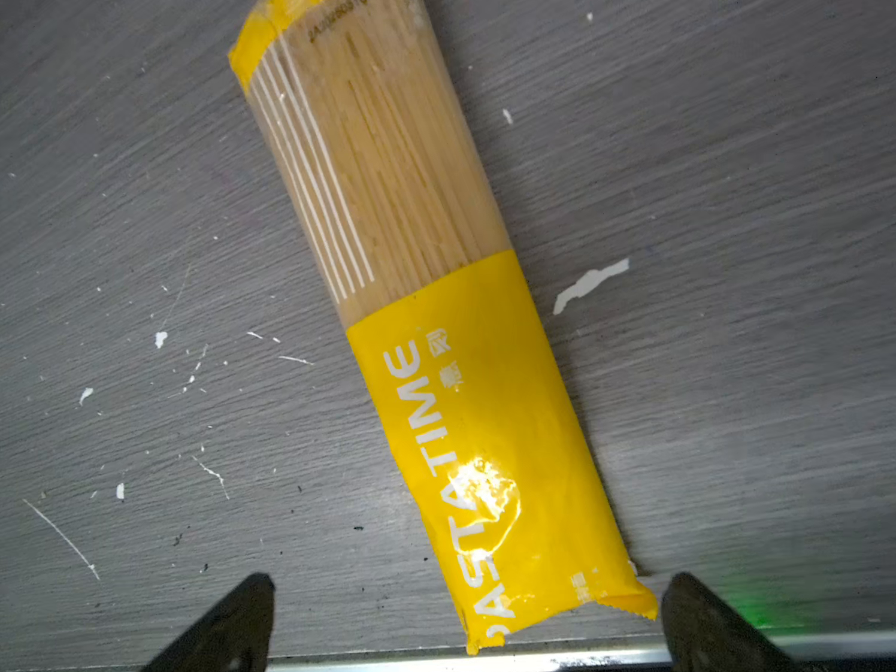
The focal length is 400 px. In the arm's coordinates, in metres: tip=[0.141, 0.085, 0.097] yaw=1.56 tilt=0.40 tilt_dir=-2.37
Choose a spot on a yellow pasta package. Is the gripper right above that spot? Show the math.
Yellow pasta package: pixel (339, 68)
Going straight down, the gripper lands at: (527, 476)
Error right in the picture ≈ -0.073 m
Error up in the picture ≈ 0.138 m
Picture right, in the arm's axes = (cos(yaw), sin(yaw)) = (cos(1.56), sin(1.56)) = (0.011, 1.000)
Picture up, in the arm's axes = (-sin(yaw), cos(yaw)) = (-1.000, 0.011)
Move = error right · picture right + error up · picture up = -0.073 · (0.011, 1.000) + 0.138 · (-1.000, 0.011) = (-0.139, -0.071) m
Goal = tip + move = (0.141, 0.085) + (-0.139, -0.071) = (0.002, 0.014) m
Length of the move = √((-0.139)² + (-0.071)²) = 0.156 m
Lined up (within 0.02 m)? 0.156 ≥ 0.02, so no
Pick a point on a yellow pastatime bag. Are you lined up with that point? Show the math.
Yellow pastatime bag: pixel (456, 360)
Going straight down, the gripper lands at: (527, 476)
Error right in the picture ≈ -0.027 m
Error up in the picture ≈ 0.040 m
Picture right, in the arm's axes = (cos(yaw), sin(yaw)) = (cos(1.56), sin(1.56)) = (0.011, 1.000)
Picture up, in the arm's axes = (-sin(yaw), cos(yaw)) = (-1.000, 0.011)
Move = error right · picture right + error up · picture up = -0.027 · (0.011, 1.000) + 0.040 · (-1.000, 0.011) = (-0.040, -0.027) m
Goal = tip + move = (0.141, 0.085) + (-0.040, -0.027) = (0.101, 0.058) m
Length of the move = √((-0.040)² + (-0.027)²) = 0.048 m
Lined up (within 0.02 m)? 0.048 ≥ 0.02, so no
